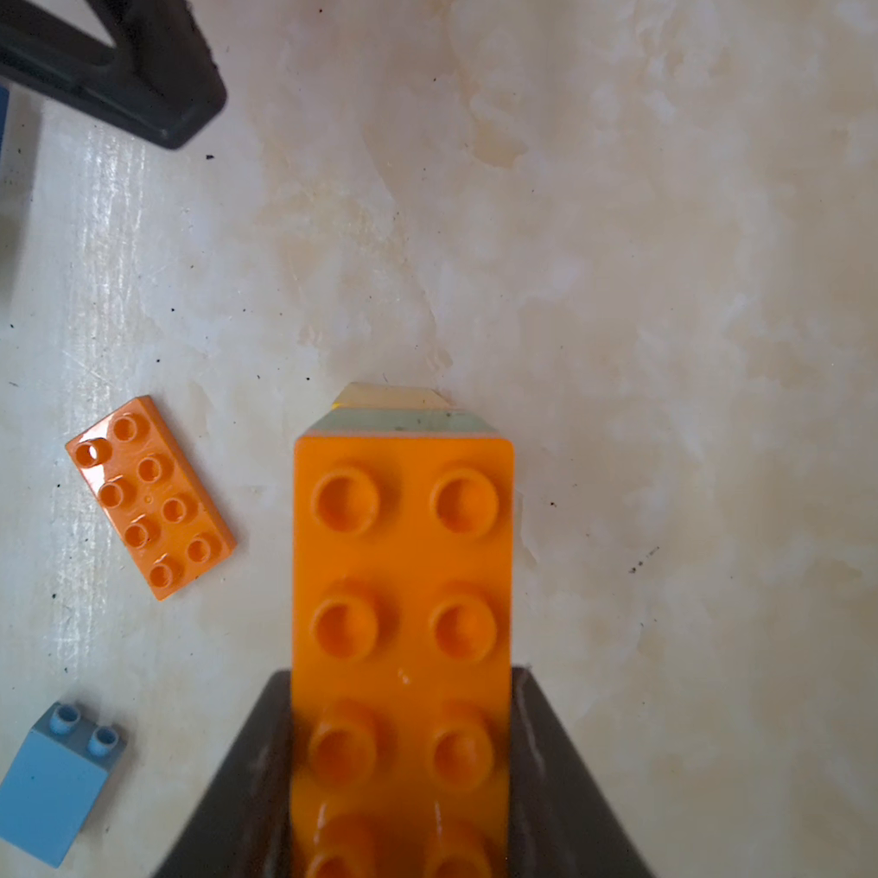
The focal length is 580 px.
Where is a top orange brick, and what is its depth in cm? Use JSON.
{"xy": [126, 456], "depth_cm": 21.2}
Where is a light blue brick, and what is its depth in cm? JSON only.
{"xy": [69, 755], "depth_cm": 20.8}
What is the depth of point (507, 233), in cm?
22.3
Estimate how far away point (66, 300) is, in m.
0.219
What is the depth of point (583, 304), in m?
0.225
